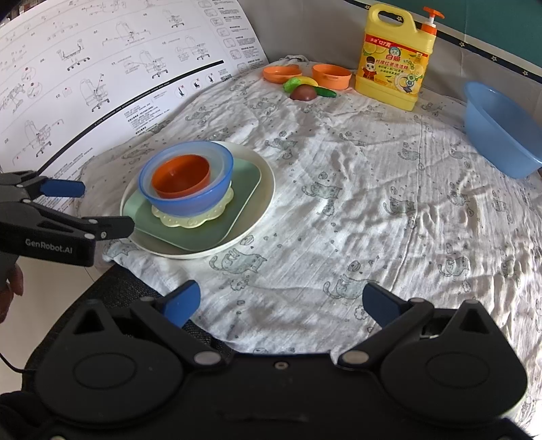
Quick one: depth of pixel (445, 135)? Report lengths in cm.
41.9 centimetres

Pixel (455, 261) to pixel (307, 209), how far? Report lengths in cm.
19.5 centimetres

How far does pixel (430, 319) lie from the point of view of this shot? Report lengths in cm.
7.5 centimetres

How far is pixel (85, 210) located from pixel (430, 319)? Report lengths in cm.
40.8 centimetres

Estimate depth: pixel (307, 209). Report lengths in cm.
28.8 centimetres

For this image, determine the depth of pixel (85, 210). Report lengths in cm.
28.9 centimetres

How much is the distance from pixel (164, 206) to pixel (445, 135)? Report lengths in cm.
52.1 centimetres

